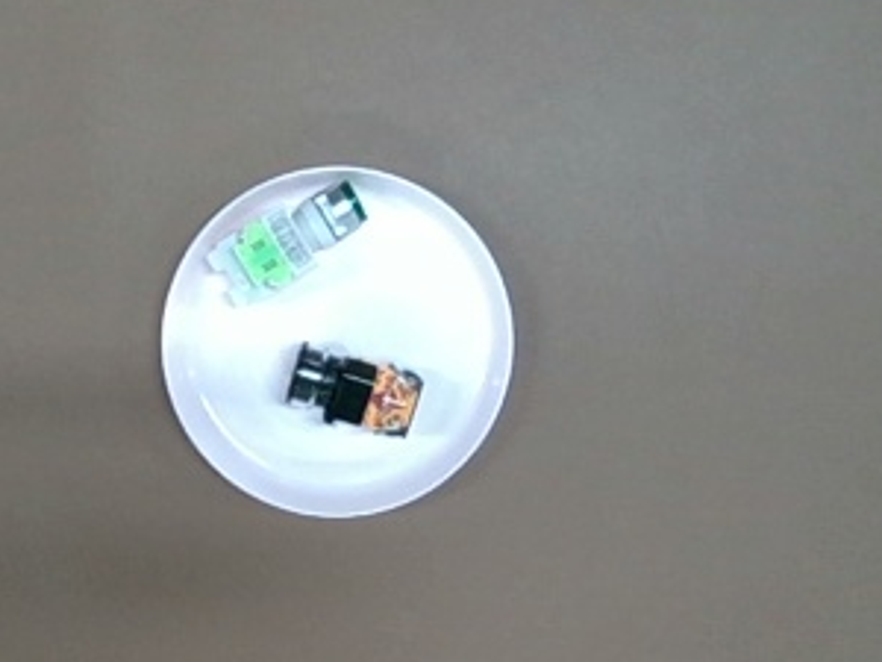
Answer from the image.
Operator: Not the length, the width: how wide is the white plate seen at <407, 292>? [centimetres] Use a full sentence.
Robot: The white plate seen at <407, 292> has a width of 18.6 cm.
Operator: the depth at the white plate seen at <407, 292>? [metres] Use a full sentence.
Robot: The white plate seen at <407, 292> is at a depth of 0.609 m.
